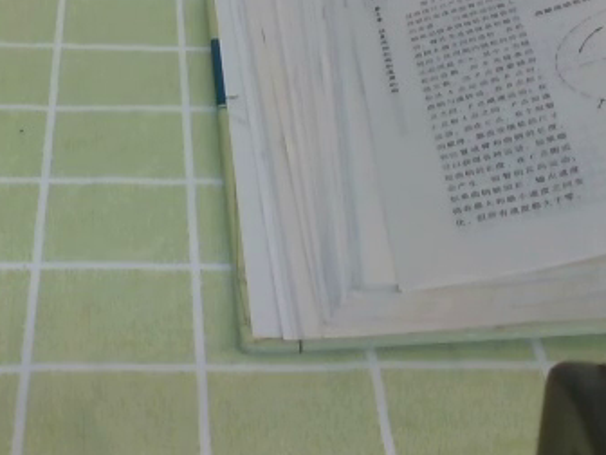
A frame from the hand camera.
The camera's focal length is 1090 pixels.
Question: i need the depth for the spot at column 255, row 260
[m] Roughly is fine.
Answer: Approx. 0.35 metres

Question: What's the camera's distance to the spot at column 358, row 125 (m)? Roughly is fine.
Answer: Approx. 0.39 metres

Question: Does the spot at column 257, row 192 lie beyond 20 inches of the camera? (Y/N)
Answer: N

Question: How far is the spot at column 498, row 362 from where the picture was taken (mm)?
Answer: Approx. 334 millimetres

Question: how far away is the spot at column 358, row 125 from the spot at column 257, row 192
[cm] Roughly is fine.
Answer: Approx. 5 centimetres

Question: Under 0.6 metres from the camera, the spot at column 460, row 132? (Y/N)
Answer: Y

